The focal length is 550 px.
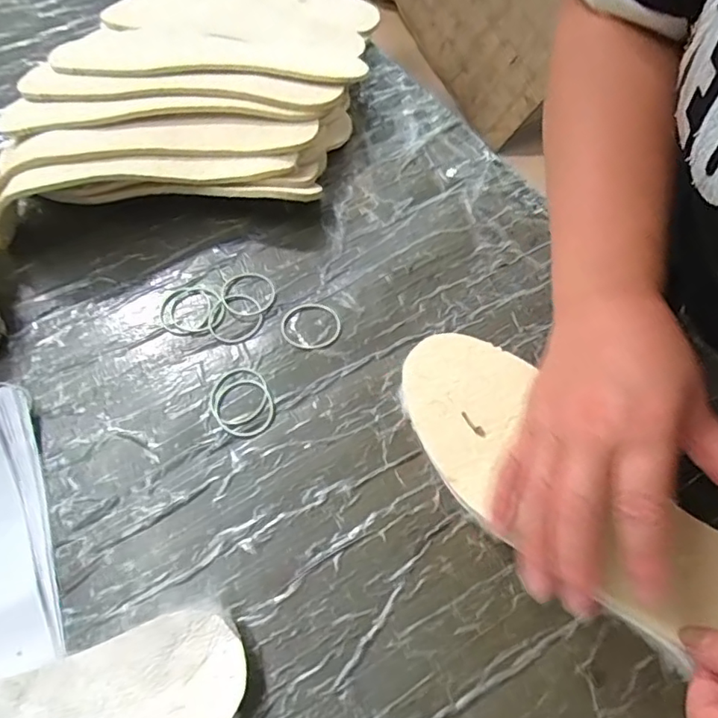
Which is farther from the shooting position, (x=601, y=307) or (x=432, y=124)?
(x=432, y=124)

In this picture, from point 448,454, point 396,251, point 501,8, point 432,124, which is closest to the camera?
point 448,454

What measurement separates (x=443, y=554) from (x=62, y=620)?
0.22m

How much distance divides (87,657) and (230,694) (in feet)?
0.26

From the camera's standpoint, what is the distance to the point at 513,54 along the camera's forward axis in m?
1.52

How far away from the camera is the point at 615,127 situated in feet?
1.02

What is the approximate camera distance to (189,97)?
448mm

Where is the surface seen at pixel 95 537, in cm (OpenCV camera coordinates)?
(-16.2, 10.9, 33.5)

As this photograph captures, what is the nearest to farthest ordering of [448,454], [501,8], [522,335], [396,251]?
1. [448,454]
2. [522,335]
3. [396,251]
4. [501,8]

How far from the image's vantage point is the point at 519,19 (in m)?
1.48

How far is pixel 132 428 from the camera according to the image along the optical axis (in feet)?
1.22

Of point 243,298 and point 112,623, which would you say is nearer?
point 112,623

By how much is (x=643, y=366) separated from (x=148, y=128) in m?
0.40

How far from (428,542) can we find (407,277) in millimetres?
195

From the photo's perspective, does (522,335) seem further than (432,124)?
No

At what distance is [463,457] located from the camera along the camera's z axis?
0.33 meters

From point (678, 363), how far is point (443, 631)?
185mm

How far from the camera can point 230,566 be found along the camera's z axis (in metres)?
0.33

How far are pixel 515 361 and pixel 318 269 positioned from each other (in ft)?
0.55

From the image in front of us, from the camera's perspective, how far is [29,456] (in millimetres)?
355

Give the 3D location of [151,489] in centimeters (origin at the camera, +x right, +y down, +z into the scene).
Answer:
(-13.2, 8.4, 34.9)

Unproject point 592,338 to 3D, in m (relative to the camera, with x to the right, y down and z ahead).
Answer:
(0.120, -0.010, 0.284)

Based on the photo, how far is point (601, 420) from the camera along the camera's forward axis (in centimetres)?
25.6
